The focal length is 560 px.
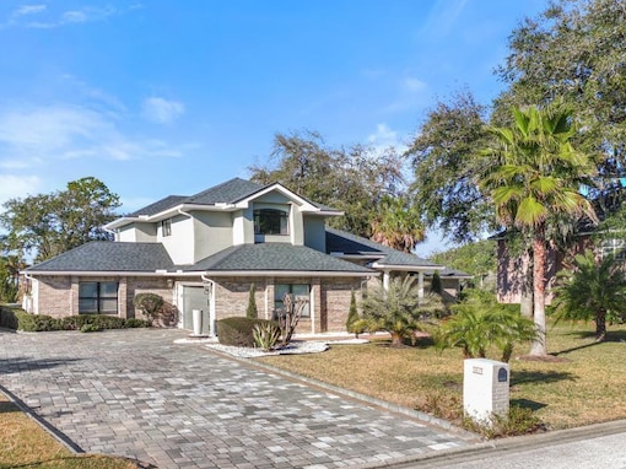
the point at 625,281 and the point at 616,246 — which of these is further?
the point at 616,246

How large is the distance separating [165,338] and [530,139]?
1622 cm

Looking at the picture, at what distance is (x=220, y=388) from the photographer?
13.0m

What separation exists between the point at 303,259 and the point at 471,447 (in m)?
18.1

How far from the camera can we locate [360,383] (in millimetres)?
13459

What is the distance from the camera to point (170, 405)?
11055 millimetres

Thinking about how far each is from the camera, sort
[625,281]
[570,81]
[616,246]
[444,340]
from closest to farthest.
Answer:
[444,340], [625,281], [570,81], [616,246]

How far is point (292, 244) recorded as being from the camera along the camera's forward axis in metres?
28.5

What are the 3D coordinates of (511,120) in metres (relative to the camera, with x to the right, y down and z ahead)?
(9.68, -5.56, 27.82)

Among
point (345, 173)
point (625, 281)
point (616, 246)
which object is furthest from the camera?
point (345, 173)

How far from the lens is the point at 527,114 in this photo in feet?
57.9

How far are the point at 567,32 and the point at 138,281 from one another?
24.0 m

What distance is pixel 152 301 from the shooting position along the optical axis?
91.2 ft

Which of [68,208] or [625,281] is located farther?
[68,208]

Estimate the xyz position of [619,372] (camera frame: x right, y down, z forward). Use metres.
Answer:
(8.28, 3.74, 15.42)

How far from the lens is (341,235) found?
35204 millimetres

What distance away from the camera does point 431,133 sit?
31.9 metres

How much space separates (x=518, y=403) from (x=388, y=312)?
351 inches

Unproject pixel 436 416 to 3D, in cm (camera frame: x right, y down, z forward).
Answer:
(223, 330, 1016)

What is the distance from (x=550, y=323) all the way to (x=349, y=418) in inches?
980

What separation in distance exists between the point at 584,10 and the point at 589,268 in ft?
39.7

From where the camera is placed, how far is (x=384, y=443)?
873cm

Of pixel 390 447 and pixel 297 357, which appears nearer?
pixel 390 447
